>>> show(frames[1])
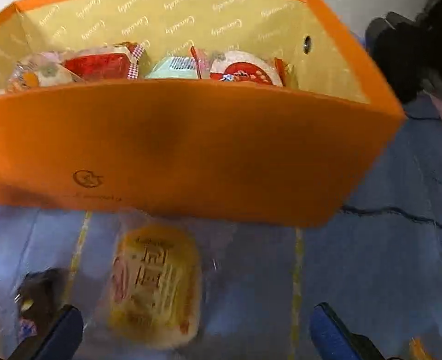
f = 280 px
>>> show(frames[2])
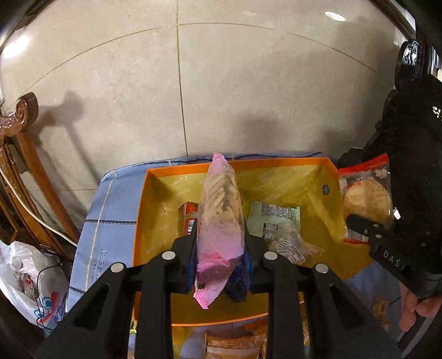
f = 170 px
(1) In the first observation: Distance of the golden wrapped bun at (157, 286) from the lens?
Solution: approximately 13.5 centimeters
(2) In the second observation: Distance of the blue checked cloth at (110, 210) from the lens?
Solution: approximately 32.5 centimeters
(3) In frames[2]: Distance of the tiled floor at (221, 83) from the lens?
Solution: approximately 26.6 centimeters
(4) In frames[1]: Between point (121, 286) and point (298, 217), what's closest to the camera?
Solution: point (121, 286)
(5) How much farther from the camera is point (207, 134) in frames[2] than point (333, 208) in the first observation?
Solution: 16.9 centimeters
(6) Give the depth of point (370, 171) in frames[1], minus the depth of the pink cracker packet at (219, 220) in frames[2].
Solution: 14.7 centimeters
